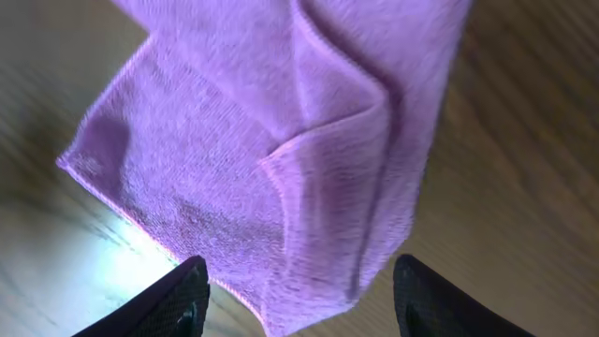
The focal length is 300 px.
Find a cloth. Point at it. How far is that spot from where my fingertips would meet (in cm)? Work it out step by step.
Where the fingertips would meet: pixel (296, 278), depth ≈ 9.5 cm
Cloth: pixel (250, 145), depth ≈ 17.8 cm
Ahead = object depth − fingertip depth = 17.8 − 9.5 = 8.3 cm
Right of the fingertips ≈ -2.7 cm
Down from the fingertips ≈ -4.7 cm
Straight-line distance = √(ahead² + right² + down²) = √(8.3² + (-2.7)² + (-4.7)²) = 9.9 cm
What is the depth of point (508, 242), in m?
0.189
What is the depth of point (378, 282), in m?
0.193
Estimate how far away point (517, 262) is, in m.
0.191
